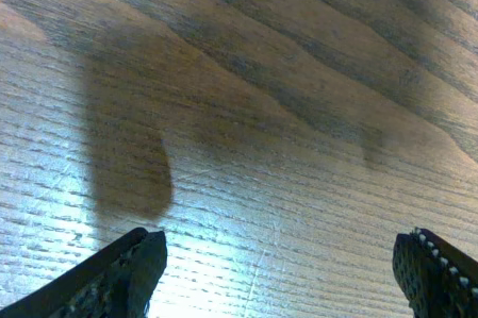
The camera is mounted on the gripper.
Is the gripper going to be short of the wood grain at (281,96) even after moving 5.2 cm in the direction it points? No
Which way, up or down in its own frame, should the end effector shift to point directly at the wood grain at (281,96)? Up
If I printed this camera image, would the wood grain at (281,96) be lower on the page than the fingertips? No
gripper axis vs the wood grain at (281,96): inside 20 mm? No
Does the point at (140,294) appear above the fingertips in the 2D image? No
